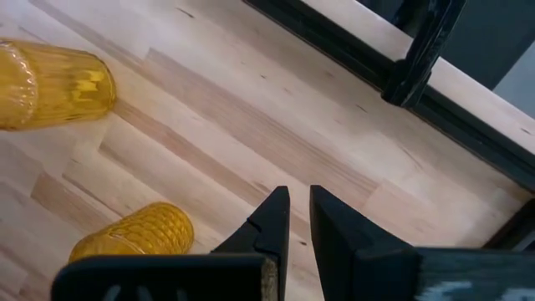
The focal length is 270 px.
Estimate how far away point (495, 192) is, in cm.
21.6
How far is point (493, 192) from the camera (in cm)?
21.6
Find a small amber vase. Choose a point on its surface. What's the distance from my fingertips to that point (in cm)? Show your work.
Where the fingertips would meet: pixel (299, 197), depth ≈ 10.9 cm
Small amber vase: pixel (56, 80), depth ≈ 18.4 cm
Forward = object depth - fingertip depth = 18.4 - 10.9 = 7.5 cm
Right of the fingertips ≈ -15.9 cm
Down from the fingertips ≈ -6.6 cm
Total distance = √(forward² + right² + down²) = √(7.5² + (-15.9)² + (-6.6)²) = 18.8 cm
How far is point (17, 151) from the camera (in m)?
0.272
